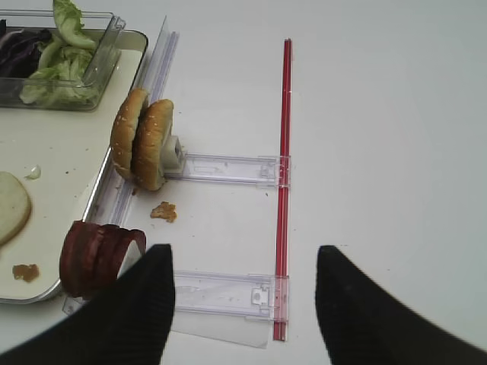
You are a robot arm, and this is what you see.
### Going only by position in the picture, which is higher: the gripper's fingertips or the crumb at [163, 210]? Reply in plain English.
In the picture, the crumb at [163, 210] appears higher than the gripper's fingertips.

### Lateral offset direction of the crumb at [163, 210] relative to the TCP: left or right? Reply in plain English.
For the crumb at [163, 210], it's left.

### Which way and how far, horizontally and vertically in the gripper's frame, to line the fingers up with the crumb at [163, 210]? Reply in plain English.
Shift 81mm left and 100mm down.

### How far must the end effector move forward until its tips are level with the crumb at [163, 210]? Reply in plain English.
235mm forward.

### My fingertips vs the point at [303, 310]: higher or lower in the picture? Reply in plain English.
The fingertips are higher in the picture.

